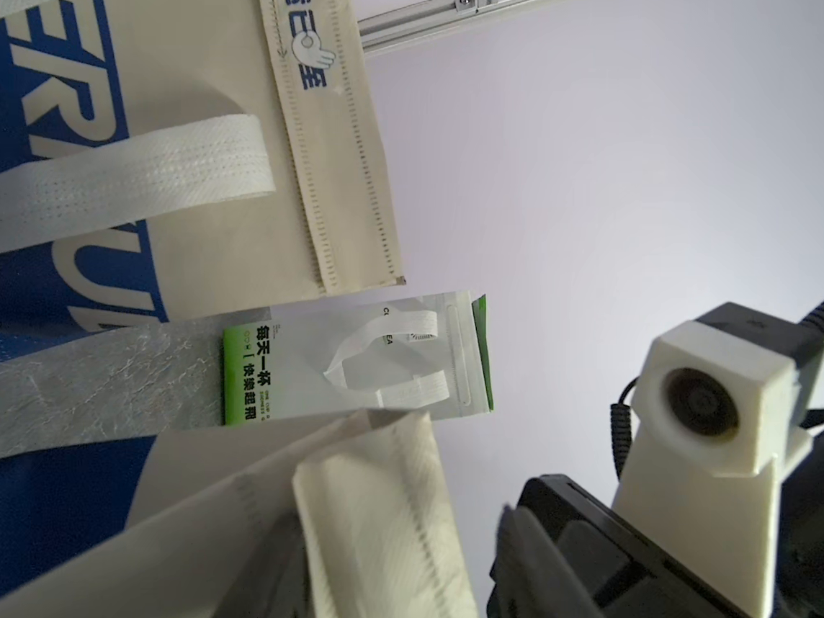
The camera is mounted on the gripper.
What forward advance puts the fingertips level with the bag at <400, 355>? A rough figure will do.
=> The bag at <400, 355> is 0.32 m ahead.
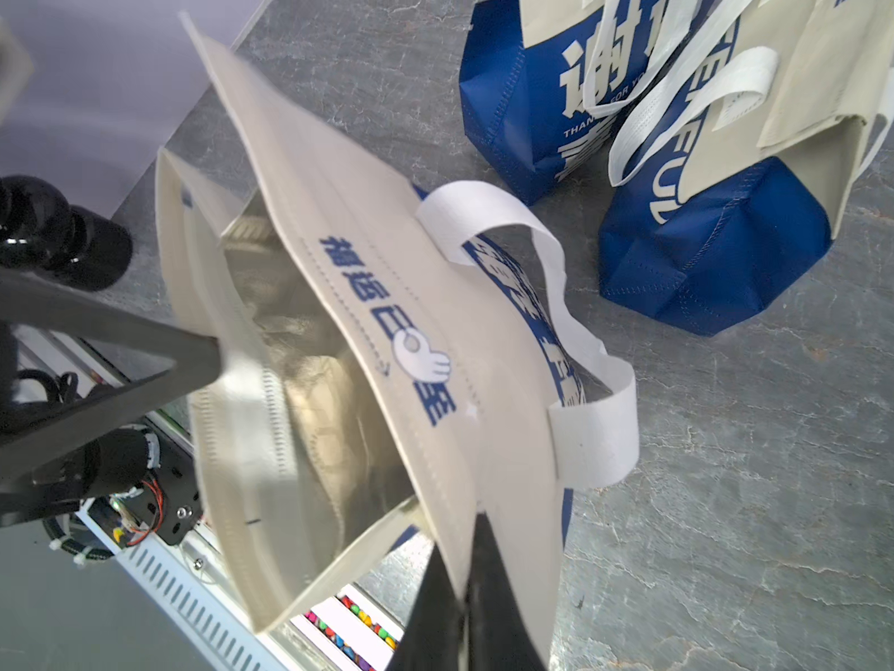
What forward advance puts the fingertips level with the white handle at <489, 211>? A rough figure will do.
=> The white handle at <489, 211> is 0.09 m ahead.
